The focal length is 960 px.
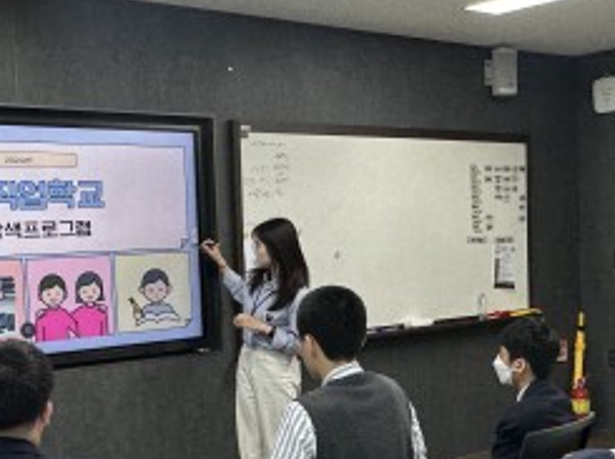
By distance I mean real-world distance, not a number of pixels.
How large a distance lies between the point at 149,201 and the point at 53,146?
0.52 metres

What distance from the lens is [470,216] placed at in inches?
232

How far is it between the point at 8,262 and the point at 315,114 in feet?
6.09

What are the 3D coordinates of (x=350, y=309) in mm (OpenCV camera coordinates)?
(117, 221, 2616)

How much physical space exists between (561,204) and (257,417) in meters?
2.91

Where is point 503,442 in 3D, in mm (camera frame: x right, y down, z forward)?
(614, 669, 2966)

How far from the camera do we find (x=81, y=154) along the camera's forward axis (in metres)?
4.39

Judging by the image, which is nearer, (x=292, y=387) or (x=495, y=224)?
(x=292, y=387)

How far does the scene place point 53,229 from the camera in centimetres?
429

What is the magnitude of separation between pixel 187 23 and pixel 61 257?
1311 mm

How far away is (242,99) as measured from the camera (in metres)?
4.95

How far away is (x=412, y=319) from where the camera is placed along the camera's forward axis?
18.3 feet

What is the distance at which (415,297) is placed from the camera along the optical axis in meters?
5.59

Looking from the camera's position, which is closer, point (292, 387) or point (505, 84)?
point (292, 387)

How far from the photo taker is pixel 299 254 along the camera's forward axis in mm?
4610

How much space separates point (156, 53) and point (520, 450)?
8.89 feet

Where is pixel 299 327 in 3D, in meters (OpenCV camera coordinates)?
(-0.02, 0.28, 2.69)

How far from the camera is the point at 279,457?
94.6 inches

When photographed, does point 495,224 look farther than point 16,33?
Yes

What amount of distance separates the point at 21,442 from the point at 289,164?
10.8 feet

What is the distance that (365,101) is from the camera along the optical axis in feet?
17.9
